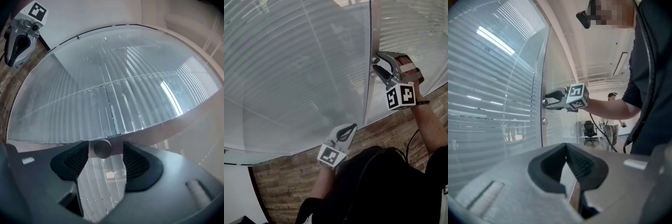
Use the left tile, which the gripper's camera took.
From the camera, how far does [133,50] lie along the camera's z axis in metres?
0.272

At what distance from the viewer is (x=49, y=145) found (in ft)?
0.391

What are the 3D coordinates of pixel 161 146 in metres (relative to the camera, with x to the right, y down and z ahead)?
(0.092, 0.063, 0.101)

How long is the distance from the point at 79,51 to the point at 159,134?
623 millimetres

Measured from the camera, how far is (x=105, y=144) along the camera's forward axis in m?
0.101

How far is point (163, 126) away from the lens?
0.113 meters

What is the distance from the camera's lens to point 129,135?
0.379 ft

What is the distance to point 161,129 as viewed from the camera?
112 mm

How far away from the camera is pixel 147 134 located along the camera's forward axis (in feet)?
0.366

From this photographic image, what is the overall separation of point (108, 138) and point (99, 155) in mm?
34

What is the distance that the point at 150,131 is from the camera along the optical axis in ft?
0.374

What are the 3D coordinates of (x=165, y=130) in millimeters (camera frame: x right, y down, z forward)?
(104, 35, 110)

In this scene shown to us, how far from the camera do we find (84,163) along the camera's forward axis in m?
0.074

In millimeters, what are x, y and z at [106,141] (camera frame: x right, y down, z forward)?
(-8, 48, 103)
